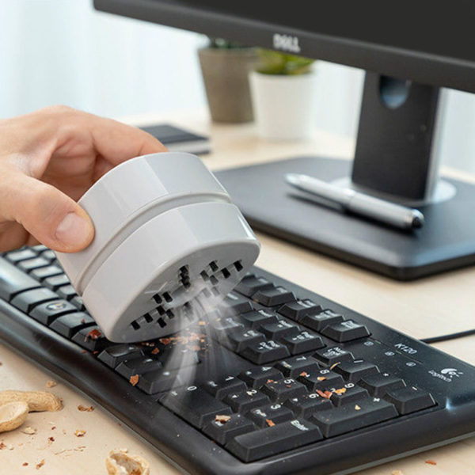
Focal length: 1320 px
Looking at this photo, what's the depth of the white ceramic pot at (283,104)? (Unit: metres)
I'd estimate 1.58 meters.
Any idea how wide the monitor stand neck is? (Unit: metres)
Around 0.08 meters, I'd say.
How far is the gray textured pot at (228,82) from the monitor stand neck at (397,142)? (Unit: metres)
0.43 meters or so.
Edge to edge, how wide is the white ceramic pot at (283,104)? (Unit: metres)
It measures about 0.08 meters.
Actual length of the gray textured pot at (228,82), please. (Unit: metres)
around 0.09 meters
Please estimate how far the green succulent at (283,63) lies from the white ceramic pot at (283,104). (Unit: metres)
Approximately 0.05 meters.
